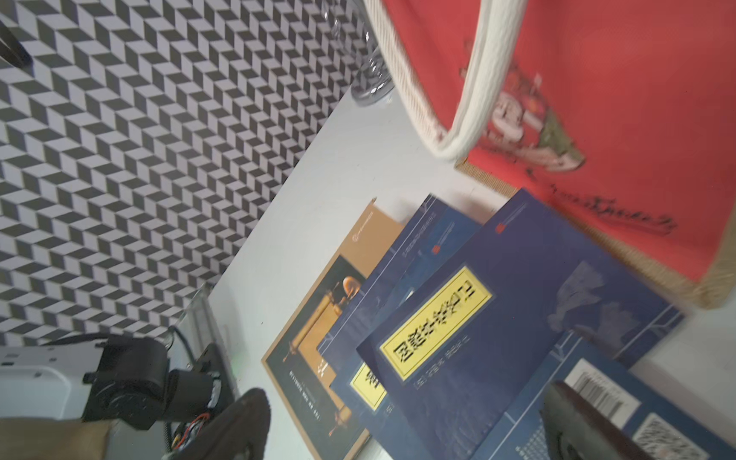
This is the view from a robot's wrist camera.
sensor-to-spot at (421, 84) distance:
22.8 cm
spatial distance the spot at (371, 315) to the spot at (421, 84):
18.4 cm
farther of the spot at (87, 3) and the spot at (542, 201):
The spot at (87, 3)
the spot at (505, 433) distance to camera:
17.1 cm
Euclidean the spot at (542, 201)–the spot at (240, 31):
63.3 cm
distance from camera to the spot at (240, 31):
58.3 cm
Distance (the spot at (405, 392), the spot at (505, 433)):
6.5 cm
